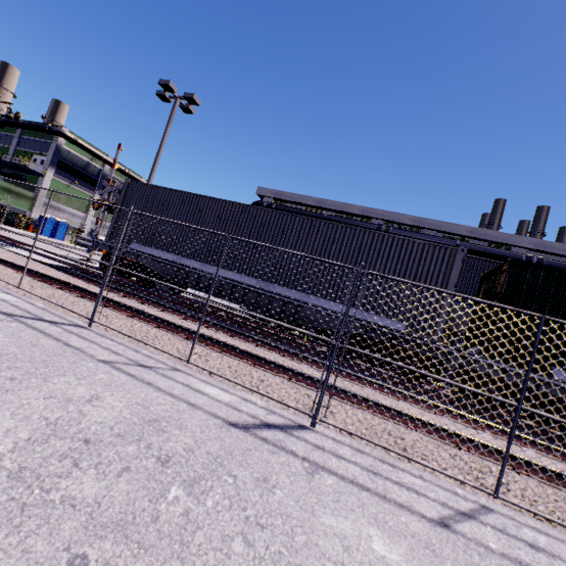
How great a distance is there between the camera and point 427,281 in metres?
9.24

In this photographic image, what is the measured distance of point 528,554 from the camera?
9.89 feet

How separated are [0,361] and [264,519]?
3106mm

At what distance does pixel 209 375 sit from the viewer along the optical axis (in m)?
4.98

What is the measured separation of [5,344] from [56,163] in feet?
169

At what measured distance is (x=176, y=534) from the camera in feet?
6.87

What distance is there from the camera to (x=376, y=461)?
156 inches

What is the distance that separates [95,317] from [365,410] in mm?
5123

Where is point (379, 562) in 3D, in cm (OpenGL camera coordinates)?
(65, -188, -227)

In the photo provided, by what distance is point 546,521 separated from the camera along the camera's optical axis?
3699 mm

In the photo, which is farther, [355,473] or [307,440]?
[307,440]

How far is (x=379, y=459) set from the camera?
13.3 ft

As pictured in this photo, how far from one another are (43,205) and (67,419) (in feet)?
173

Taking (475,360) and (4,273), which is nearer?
(4,273)

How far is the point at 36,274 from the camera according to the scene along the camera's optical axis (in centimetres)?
771

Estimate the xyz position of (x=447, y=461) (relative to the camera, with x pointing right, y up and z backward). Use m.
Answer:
(2.14, -2.32, -4.40)

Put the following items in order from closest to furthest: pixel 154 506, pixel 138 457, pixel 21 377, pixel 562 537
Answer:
pixel 154 506 < pixel 138 457 < pixel 21 377 < pixel 562 537

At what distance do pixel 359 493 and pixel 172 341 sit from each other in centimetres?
405

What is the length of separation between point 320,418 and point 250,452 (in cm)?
167

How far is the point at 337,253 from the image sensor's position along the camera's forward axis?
1009 cm

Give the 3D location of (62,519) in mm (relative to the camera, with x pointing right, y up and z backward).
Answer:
(-1380, -1479, -2021)

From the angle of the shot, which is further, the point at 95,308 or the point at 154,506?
the point at 95,308

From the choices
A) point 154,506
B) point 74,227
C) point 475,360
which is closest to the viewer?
point 154,506
